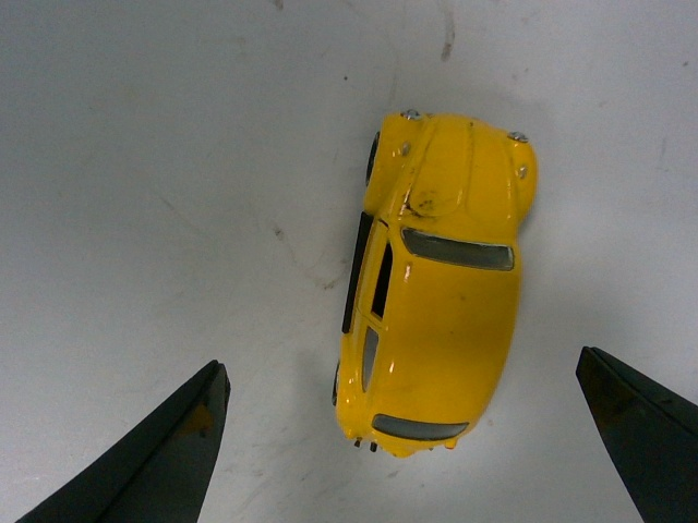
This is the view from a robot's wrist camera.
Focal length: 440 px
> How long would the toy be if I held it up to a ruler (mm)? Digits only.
88
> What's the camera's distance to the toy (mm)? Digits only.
98
